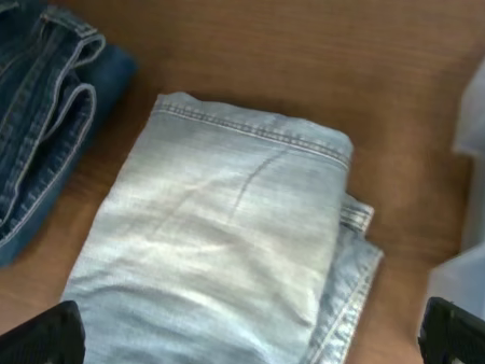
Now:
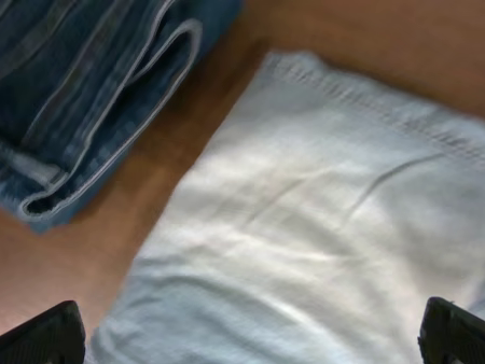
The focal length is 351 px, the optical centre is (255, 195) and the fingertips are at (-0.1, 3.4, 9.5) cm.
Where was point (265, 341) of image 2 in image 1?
[177, 326]
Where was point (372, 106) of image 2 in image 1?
[231, 122]
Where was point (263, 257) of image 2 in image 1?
[170, 257]
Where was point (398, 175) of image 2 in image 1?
[262, 171]
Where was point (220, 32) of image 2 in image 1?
[119, 87]
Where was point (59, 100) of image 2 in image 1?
out of view
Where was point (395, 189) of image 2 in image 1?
[261, 183]
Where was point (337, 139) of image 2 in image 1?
[213, 152]
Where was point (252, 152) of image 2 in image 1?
[152, 175]
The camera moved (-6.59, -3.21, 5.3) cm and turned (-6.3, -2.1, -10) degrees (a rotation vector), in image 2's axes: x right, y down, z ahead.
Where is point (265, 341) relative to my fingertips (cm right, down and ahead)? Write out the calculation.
In image 1: (177, 326)
Lens distortion: small
Without the rotation = (177, 326) rotated by (6.3, 2.1, 10) degrees = (175, 269)
Shift in x = 175 − 265 = -90 px
Pixels from centre = 175 − 255 = -80 px
Depth = (focal length × move right − pixels from centre × move ahead) / shift = (351 × (-6.59) − (-80) × 5.3) / (-90) = (-2313.09 − (-424)) / (-90) = -1889.09 / (-90) = 21.0 cm
Right of the camera = (x − centre x) × depth / focal length = (265 − 255) × 21.0 / 351 = 0.6 cm
Down from the camera = (y − centre y) × depth / focal length = (341 − 195) × 21.0 / 351 = 8.7 cm
From the fingertips = (right, down, depth) − fingertips = (0.6, 8.7, 21.0) − (-0.1, 3.4, 9.5) = (0.7, 5.3, 11.5) cm
Between the fingers? no
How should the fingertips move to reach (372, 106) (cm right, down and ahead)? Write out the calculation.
In image 1: (231, 122)
Lens distortion: small
Without the rotation = (231, 122) rotated by (6.3, 2.1, 10) degrees = (260, 79)
Shift in x = 260 − 372 = -112 px
Pixels from centre = 260 − 255 = 5 px
Depth = (focal length × move right − pixels from centre × move ahead) / shift = (351 × (-6.59) − 5 × 5.3) / (-112) = (-2313.09 − 26.5) / (-112) = -2339.59 / (-112) = 20.9 cm
Right of the camera = (x − centre x) × depth / focal length = (372 − 255) × 20.9 / 351 = 7.0 cm
Down from the camera = (y − centre y) × depth / focal length = (106 − 195) × 20.9 / 351 = -5.3 cm
From the fingertips = (right, down, depth) − fingertips = (7.0, -5.3, 20.9) − (-0.1, 3.4, 9.5) = (7.1, -8.7, 11.4) cm
Between the fingers? no
